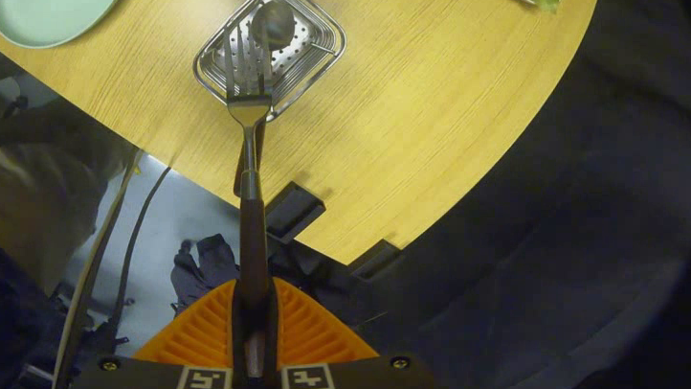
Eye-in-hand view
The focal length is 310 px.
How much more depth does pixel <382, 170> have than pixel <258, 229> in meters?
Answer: I'd say 0.249 m.
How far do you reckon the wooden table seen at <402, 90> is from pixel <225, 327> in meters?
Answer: The distance is about 0.321 m.
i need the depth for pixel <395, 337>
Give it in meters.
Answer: About 0.656 m from the camera.
